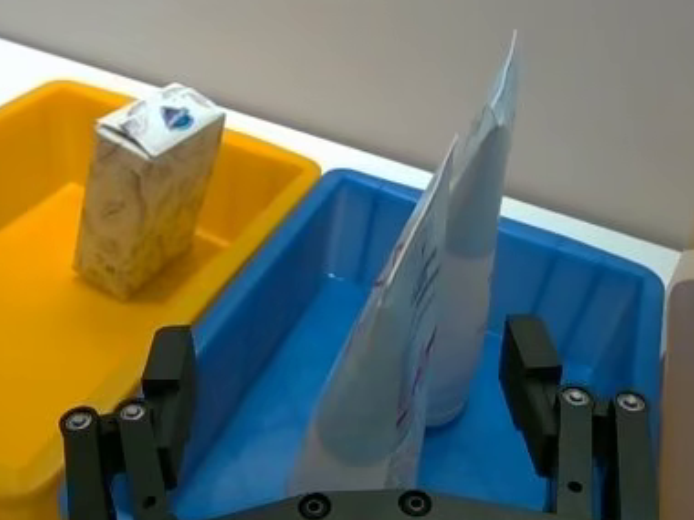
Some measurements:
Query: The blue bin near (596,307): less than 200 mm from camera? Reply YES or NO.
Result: NO
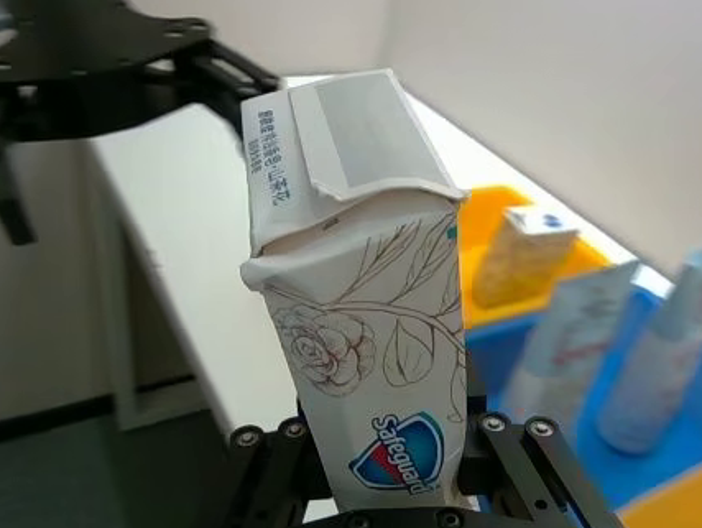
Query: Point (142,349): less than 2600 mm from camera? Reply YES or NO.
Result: YES
